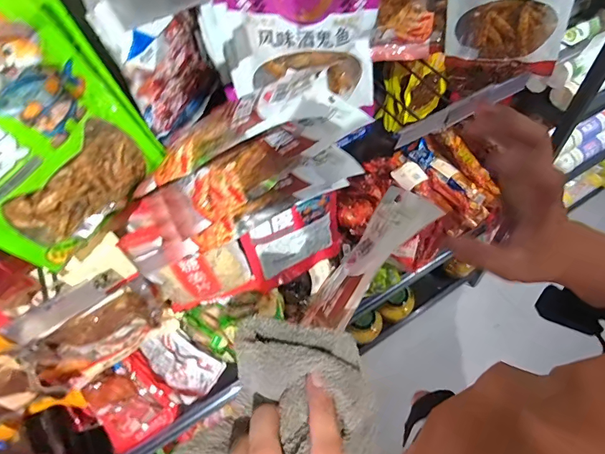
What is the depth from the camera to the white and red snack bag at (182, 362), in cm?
90.6
